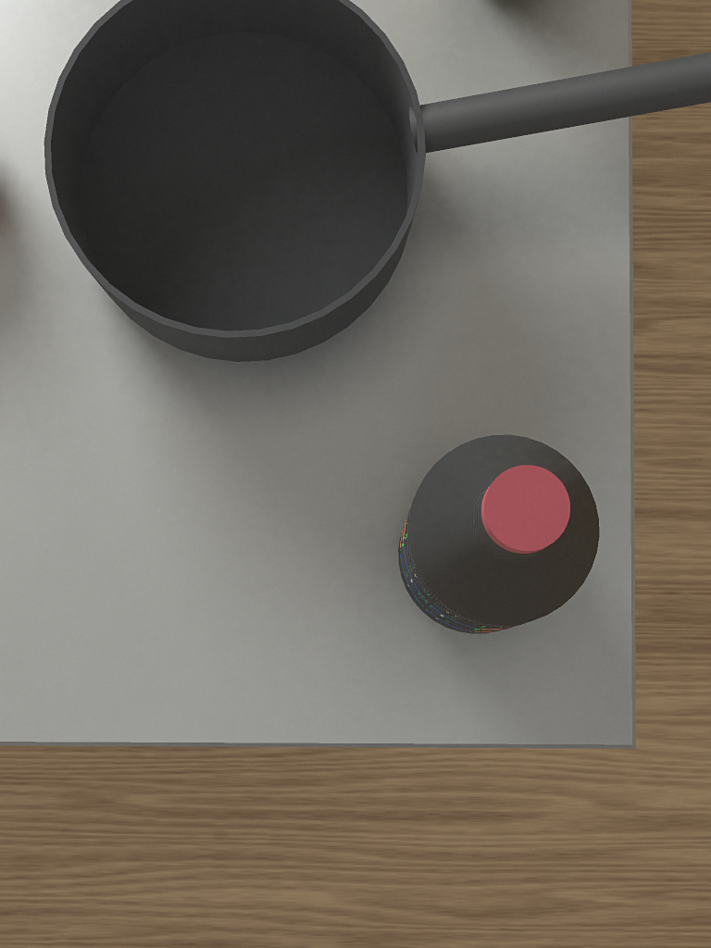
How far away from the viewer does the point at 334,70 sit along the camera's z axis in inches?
43.39

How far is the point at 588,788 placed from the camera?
1677 mm

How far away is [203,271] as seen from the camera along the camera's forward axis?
1.093 meters

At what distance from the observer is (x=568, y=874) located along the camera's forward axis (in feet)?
5.484

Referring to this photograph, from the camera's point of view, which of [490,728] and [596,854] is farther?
[596,854]

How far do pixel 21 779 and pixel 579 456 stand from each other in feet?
2.378

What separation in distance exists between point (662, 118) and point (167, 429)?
75.4 cm

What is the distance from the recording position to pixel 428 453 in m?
1.090

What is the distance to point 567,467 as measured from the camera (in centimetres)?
89.3

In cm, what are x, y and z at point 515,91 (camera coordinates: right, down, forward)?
(7.1, -17.0, 100.4)

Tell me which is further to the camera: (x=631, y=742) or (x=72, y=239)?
(x=631, y=742)

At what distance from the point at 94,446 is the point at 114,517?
0.035 meters

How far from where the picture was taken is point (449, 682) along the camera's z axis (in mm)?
1080

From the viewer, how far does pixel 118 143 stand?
109.9 centimetres

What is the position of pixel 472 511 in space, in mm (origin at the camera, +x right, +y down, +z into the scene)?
(44, 14, 847)

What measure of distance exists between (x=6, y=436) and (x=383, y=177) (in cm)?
22.2

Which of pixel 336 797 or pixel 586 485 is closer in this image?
pixel 586 485
